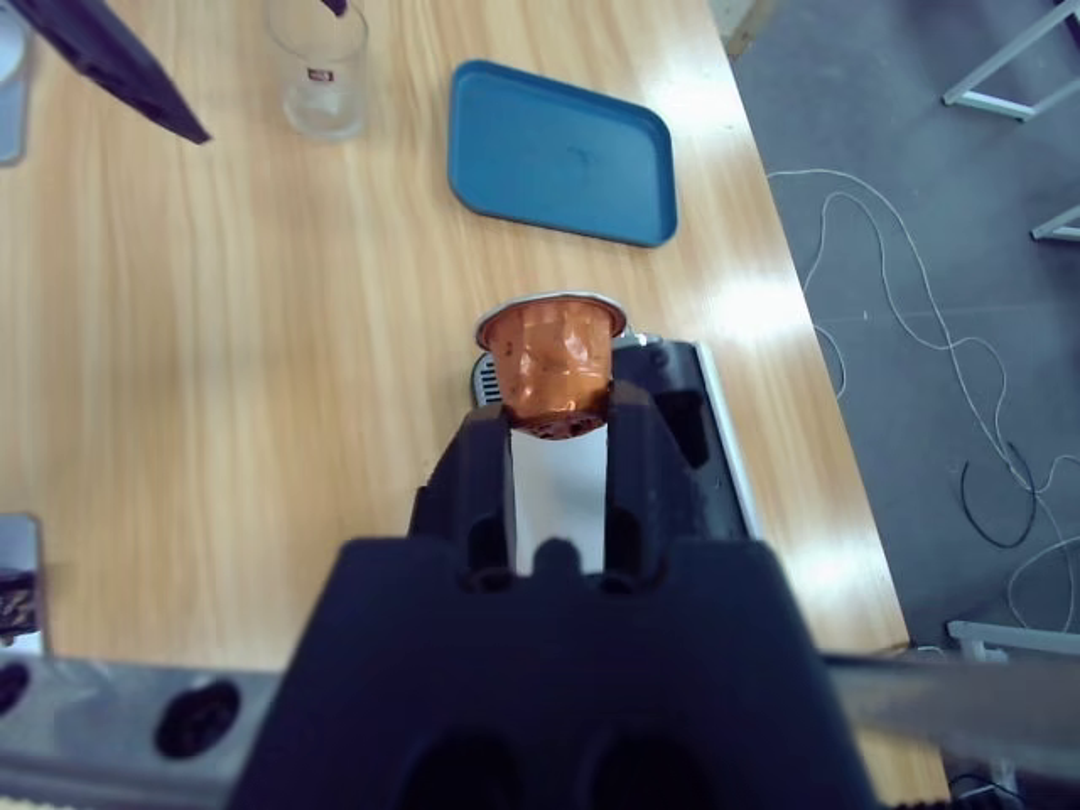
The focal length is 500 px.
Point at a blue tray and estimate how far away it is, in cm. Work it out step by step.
Pixel: (549, 152)
Edge pixels: (451, 131), (673, 175)
Span in the image = sqrt((673 - 451)**2 + (175 - 131)**2) = 226 px
Real span ~ 23.4 cm
Depth = focal length * real span / span in the image = 500 * 23.4 / 226 = 51.8 cm
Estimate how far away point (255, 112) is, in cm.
41.3
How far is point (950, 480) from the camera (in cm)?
167.6
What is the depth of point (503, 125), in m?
0.490
